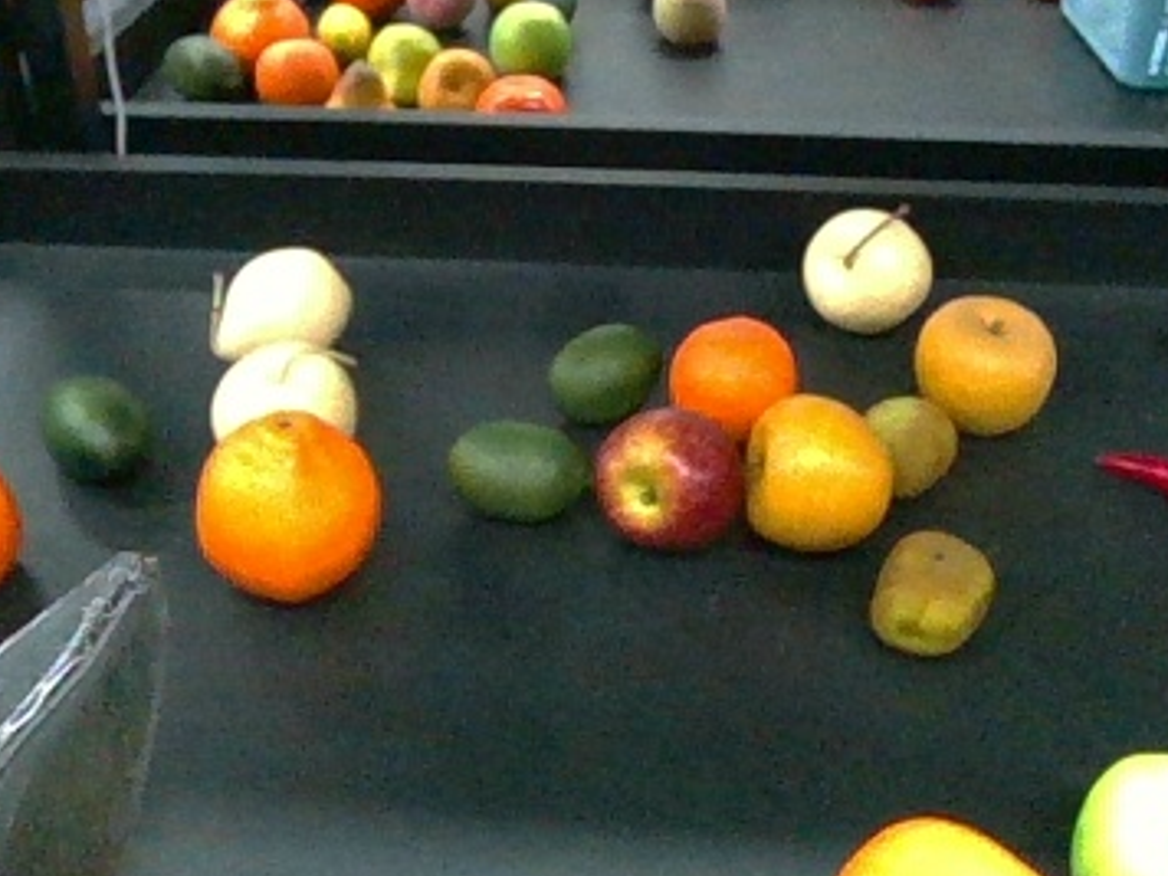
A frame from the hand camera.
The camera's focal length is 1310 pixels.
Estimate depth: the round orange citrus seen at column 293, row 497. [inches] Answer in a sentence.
The z-distance from the camera to the round orange citrus seen at column 293, row 497 is 26.3 inches.
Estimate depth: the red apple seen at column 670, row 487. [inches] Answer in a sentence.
The z-distance from the camera to the red apple seen at column 670, row 487 is 28.0 inches.
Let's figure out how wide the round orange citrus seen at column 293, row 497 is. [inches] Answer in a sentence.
From the image, the width of the round orange citrus seen at column 293, row 497 is estimated at 3.6 inches.
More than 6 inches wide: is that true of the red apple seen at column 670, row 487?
No
